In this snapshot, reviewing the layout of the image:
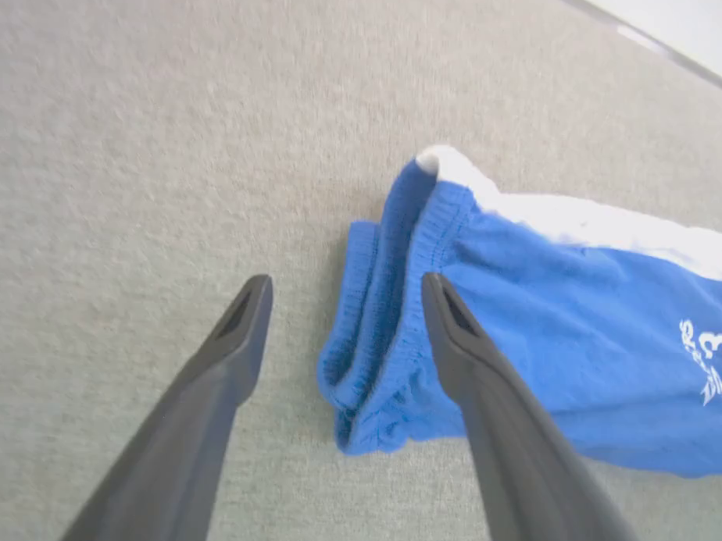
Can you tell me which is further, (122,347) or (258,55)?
(258,55)

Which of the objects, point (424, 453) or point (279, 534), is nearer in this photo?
point (279, 534)

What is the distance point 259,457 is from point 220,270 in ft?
0.273

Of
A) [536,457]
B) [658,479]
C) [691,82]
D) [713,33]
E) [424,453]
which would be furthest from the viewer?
[713,33]

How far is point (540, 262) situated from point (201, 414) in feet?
0.644

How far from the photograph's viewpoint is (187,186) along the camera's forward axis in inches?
6.70

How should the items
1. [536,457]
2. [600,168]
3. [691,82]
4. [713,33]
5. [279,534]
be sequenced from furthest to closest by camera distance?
[713,33], [691,82], [600,168], [279,534], [536,457]

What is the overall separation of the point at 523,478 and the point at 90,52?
0.767 feet

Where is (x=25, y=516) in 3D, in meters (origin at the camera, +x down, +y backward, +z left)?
(0.092, -0.130, 0.124)

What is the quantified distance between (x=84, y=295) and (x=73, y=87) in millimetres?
99

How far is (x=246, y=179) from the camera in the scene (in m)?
0.181

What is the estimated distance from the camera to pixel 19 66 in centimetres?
15.5

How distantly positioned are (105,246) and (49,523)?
108mm

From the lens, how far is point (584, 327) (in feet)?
0.725

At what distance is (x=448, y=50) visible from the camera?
0.258m

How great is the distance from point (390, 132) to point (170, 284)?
0.471 ft

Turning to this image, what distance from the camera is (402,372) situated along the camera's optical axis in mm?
161

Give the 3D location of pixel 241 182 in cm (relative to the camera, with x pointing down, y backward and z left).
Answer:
(-4.3, -18.0, 5.8)

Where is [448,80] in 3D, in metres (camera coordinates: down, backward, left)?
(-0.125, -0.249, -0.056)

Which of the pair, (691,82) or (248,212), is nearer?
(248,212)

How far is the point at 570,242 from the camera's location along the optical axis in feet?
0.769

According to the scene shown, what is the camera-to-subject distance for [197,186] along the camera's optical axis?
17.2 cm

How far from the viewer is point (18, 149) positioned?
148 millimetres
